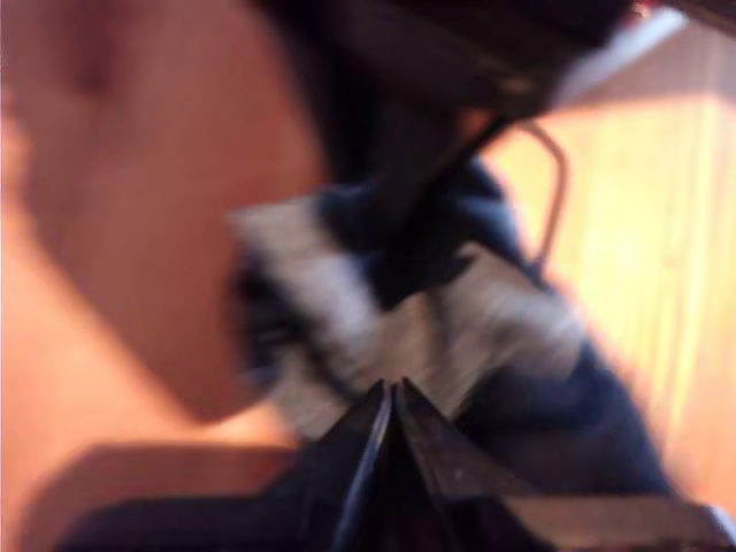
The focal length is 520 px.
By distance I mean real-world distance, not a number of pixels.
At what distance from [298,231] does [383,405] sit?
44 mm

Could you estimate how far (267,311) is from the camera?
0.12 m

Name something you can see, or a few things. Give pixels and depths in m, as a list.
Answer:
- cloth [460, 334]: 0.122 m

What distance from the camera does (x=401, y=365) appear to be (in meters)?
0.12

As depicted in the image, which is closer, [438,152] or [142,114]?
[438,152]

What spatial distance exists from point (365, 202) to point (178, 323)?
0.06 meters

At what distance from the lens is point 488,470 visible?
86 millimetres

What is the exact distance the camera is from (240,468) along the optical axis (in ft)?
0.46

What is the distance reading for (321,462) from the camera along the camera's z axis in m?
0.09

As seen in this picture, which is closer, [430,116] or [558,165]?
[430,116]

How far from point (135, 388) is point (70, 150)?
0.217ft

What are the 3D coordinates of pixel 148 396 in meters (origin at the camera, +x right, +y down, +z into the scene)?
(-0.061, 0.029, 0.137)

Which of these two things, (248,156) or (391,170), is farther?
(248,156)

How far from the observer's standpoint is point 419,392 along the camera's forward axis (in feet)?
0.40

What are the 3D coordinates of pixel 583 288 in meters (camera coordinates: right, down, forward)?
(0.061, 0.001, 0.158)

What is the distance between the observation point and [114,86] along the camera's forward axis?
143 millimetres

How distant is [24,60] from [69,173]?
3.4 centimetres

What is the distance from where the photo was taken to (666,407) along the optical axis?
0.515 ft
